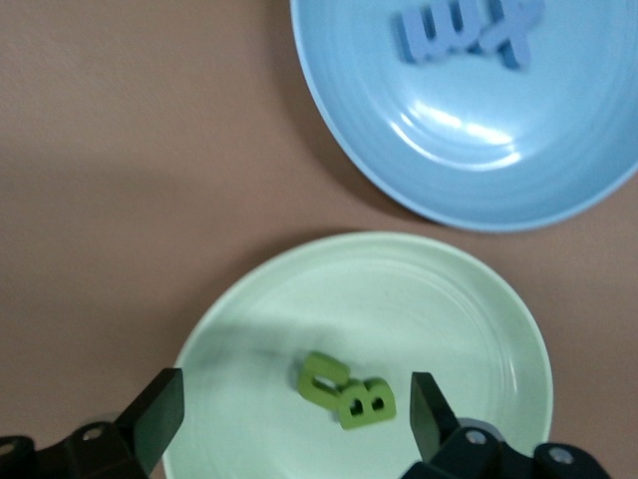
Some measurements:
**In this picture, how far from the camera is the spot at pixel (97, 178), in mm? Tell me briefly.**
Looking through the camera, the spot at pixel (97, 178) is about 181 millimeters away.

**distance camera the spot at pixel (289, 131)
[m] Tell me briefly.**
In camera coordinates, the spot at pixel (289, 131) has a depth of 0.190 meters.

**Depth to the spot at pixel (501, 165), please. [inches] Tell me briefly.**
The spot at pixel (501, 165) is at a depth of 8.0 inches.

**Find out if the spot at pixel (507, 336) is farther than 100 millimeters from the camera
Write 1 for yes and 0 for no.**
1

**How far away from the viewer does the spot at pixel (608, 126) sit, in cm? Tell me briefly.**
From where the picture was taken, the spot at pixel (608, 126) is about 20.3 centimeters away.

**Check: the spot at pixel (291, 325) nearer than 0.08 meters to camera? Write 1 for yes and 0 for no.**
0

